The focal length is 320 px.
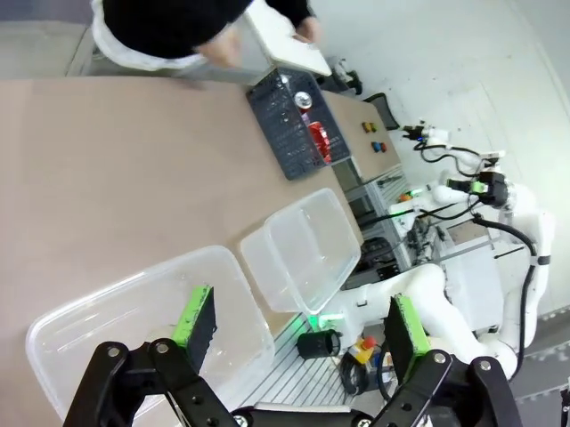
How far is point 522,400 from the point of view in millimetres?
2107

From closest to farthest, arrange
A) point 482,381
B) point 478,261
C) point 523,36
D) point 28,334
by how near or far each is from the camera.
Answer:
point 482,381 < point 28,334 < point 478,261 < point 523,36

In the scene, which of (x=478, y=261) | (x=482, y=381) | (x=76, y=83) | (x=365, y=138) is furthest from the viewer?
(x=365, y=138)

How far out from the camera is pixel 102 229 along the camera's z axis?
0.44 m

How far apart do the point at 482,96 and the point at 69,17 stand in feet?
11.79

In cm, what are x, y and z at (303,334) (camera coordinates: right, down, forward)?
(5.4, 34.5, 91.8)

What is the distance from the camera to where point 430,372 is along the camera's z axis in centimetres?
8.5

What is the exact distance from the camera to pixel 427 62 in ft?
9.39

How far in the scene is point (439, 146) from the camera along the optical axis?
1.81 m

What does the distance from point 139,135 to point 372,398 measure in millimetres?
1148

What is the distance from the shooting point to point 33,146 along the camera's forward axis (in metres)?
0.37

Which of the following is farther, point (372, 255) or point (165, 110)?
point (372, 255)

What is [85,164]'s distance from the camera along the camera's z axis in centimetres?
44.1

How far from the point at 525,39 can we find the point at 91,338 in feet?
13.11

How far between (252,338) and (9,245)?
450mm

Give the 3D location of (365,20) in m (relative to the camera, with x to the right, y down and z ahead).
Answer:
(0.845, -2.072, 2.880)

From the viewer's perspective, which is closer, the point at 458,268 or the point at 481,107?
the point at 458,268

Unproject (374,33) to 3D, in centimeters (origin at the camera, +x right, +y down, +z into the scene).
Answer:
(94.8, -196.2, 295.0)

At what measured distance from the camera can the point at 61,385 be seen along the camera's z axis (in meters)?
0.30

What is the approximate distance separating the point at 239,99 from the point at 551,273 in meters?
3.87

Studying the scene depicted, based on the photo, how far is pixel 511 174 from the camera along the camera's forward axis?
2.80 m

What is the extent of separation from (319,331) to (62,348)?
71.4 cm

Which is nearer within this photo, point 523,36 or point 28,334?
point 28,334
